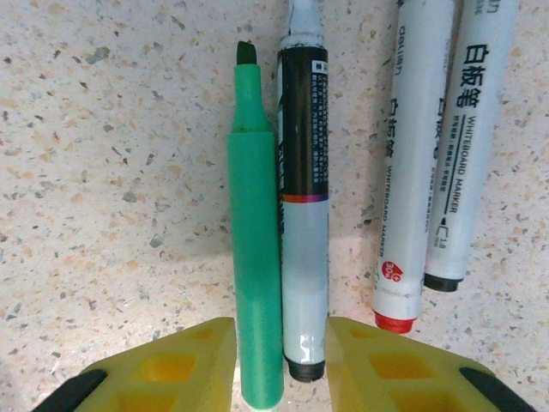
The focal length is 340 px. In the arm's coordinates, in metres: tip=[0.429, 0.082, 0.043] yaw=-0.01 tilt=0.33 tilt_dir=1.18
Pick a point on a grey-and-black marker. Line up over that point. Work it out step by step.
Grey-and-black marker: pixel (304, 257)
Spot straight below the gripper: (274, 308)
Gap right in the picture ≈ 0.009 m
Gap up in the picture ≈ 0.017 m
Picture right, in the arm's axes = (cos(yaw), sin(yaw)) = (cos(-0.01), sin(-0.01)) = (1.000, -0.010)
Picture up, in the arm's axes = (-sin(yaw), cos(yaw)) = (0.010, 1.000)
Move = gap right × picture right + gap up × picture up = 0.009 × (1.000, -0.010) + 0.017 × (0.010, 1.000) = (0.009, 0.017) m
Target = tip + move = (0.429, 0.082) + (0.009, 0.017) = (0.438, 0.099) m
Length of the move = √(0.009² + 0.017²) = 0.019 m
Lined up before the move (within 0.02 m)? 0.019 < 0.02, so yes
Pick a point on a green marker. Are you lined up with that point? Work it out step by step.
Green marker: pixel (256, 257)
Spot straight below the gripper: (274, 308)
Gap right in the picture ≈ -0.005 m
Gap up in the picture ≈ 0.018 m
Picture right, in the arm's axes = (cos(yaw), sin(yaw)) = (cos(-0.01), sin(-0.01)) = (1.000, -0.010)
Picture up, in the arm's axes = (-sin(yaw), cos(yaw)) = (0.010, 1.000)
Move = gap right × picture right + gap up × picture up = -0.005 × (1.000, -0.010) + 0.018 × (0.010, 1.000) = (-0.005, 0.018) m
Target = tip + move = (0.429, 0.082) + (-0.005, 0.018) = (0.424, 0.100) m
Length of the move = √((-0.005)² + 0.018²) = 0.019 m
Lined up (within 0.02 m)? 0.019 < 0.02, so yes
